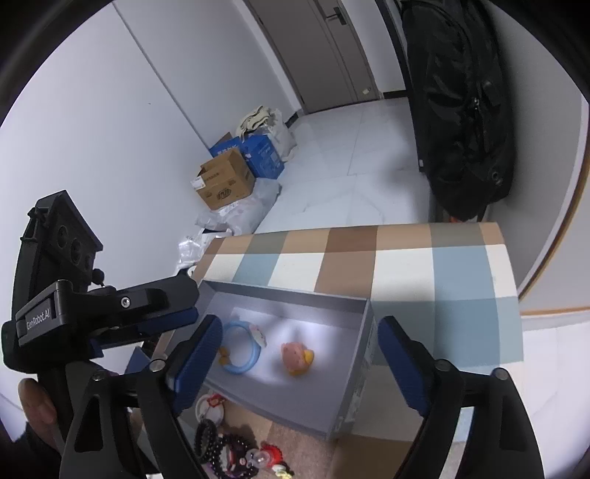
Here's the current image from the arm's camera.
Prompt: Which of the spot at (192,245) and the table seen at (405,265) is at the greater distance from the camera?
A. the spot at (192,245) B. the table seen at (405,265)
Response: A.

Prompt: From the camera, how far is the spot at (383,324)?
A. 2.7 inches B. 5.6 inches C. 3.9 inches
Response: C.

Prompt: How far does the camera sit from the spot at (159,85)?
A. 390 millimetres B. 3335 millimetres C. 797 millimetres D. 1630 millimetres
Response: C.

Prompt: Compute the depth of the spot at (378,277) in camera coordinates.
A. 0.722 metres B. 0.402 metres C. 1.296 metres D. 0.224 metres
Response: D.

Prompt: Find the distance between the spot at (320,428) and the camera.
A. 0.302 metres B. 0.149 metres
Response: B.

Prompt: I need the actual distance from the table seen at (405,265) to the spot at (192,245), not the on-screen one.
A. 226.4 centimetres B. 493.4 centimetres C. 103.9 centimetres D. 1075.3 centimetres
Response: C.

